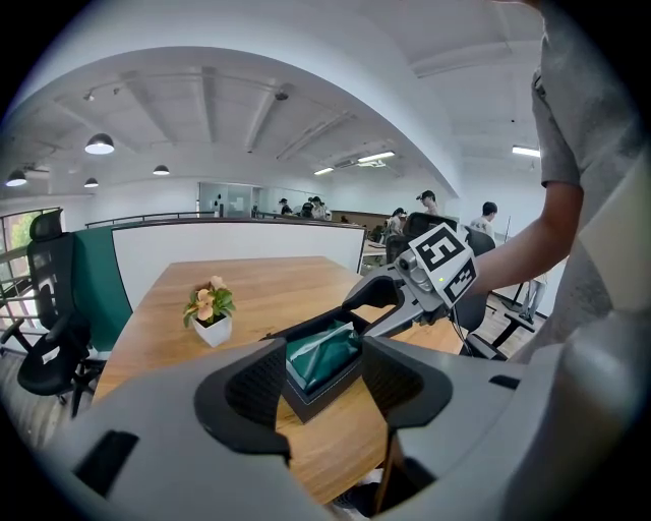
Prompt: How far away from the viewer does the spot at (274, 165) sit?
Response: 4.94 m

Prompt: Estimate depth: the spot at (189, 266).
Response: 0.66 m

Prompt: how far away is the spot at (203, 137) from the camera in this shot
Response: 3.31 m

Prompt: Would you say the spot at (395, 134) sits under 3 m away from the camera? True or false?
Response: True

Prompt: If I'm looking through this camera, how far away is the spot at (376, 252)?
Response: 1.88 m

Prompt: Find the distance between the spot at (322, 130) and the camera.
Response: 3.22 m

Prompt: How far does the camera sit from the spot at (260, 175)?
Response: 4.84 m

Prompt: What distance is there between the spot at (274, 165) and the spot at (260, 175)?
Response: 0.63 m

